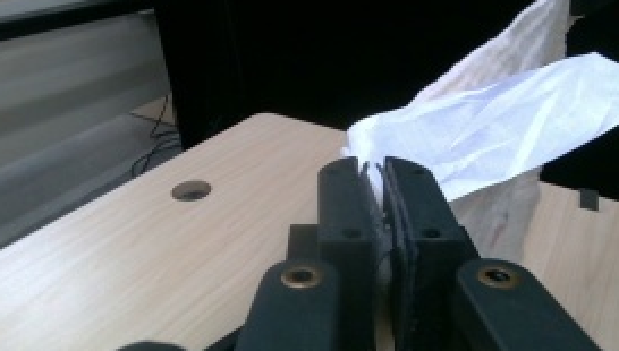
the cloth at x=506, y=127 depth	13.6 centimetres
the cloth at x=506, y=127 ↔ the spot at x=164, y=5 distance	138.2 centimetres
distance camera to the spot at x=243, y=218	56.4 centimetres
the spot at x=5, y=146 camera distance	149.4 centimetres
distance camera to the spot at x=341, y=141	73.0 centimetres
lens-to-spot at x=366, y=155 distance	12.5 centimetres
farther from lens, the spot at x=164, y=5 or the spot at x=57, y=73	the spot at x=57, y=73
depth reading for the spot at x=10, y=87	145.6 centimetres
